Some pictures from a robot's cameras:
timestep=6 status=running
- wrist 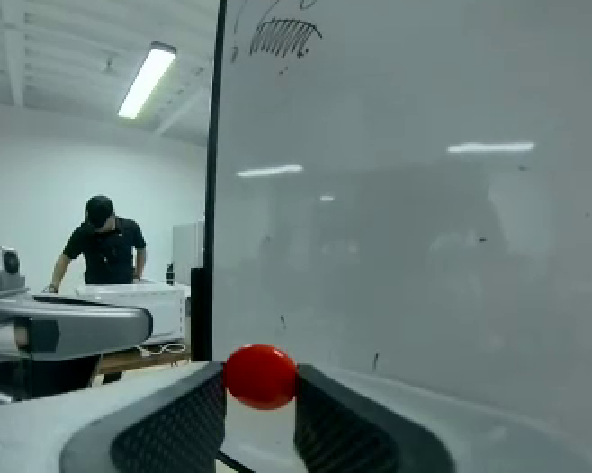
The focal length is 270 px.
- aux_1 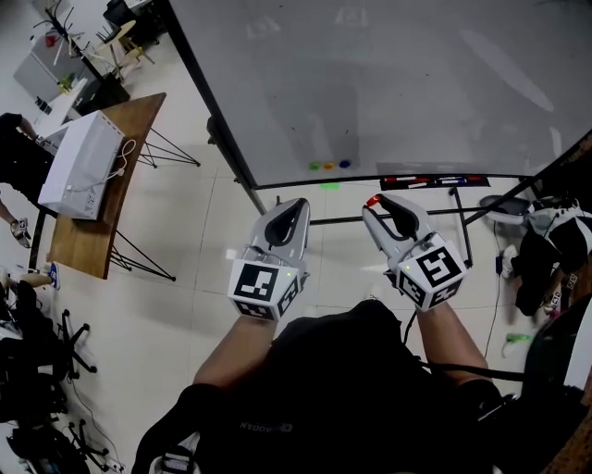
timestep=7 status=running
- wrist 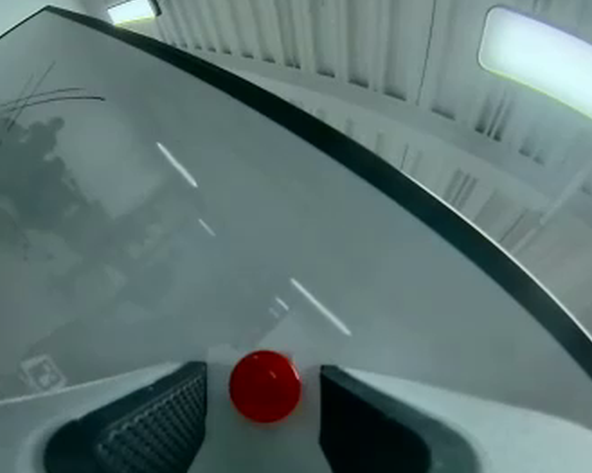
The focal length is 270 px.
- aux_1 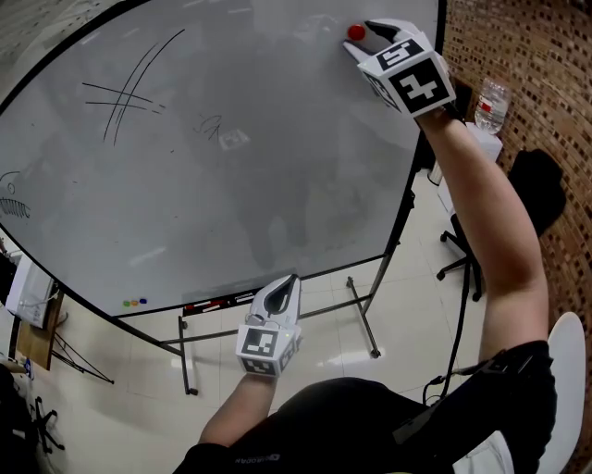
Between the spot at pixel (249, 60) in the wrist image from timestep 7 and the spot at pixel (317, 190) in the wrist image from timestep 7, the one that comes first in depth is the spot at pixel (317, 190) in the wrist image from timestep 7.
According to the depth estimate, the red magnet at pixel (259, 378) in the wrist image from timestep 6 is 100 millimetres from the camera.
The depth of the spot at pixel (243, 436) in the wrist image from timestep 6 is 353 millimetres.
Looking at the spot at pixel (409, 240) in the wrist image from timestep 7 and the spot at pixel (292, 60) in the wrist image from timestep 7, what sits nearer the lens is the spot at pixel (409, 240) in the wrist image from timestep 7.
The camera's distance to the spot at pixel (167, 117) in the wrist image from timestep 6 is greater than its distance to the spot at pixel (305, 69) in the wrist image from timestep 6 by 2600 millimetres.
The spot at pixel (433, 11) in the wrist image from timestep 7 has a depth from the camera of 909 millimetres.
